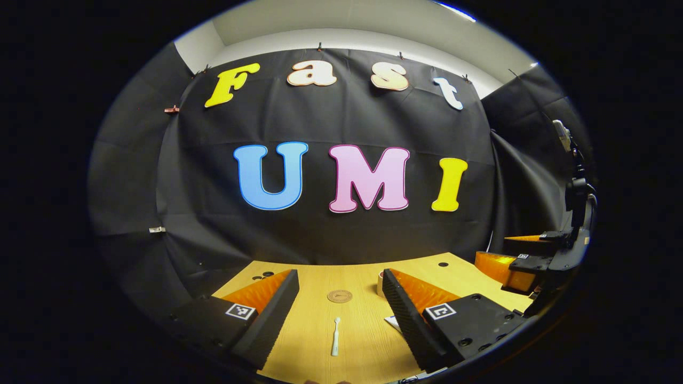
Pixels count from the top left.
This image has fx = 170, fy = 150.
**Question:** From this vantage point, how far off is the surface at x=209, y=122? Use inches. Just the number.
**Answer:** 24.7

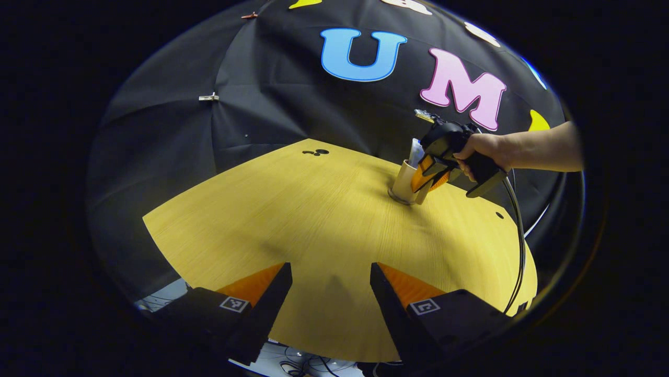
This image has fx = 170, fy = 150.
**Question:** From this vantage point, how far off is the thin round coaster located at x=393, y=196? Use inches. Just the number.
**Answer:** 16.6

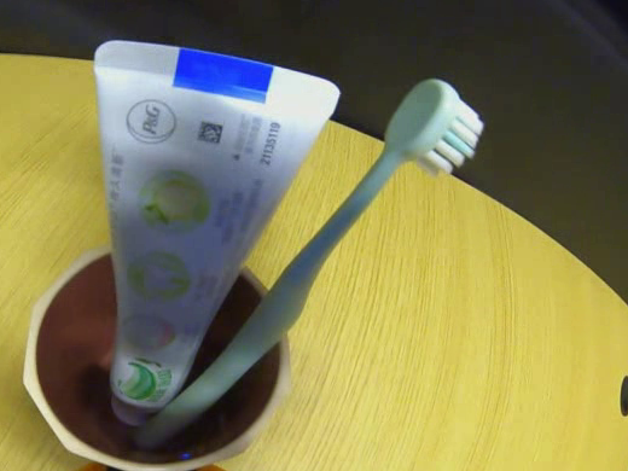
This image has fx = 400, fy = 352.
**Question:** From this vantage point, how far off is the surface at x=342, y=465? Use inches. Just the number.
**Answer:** 7.8

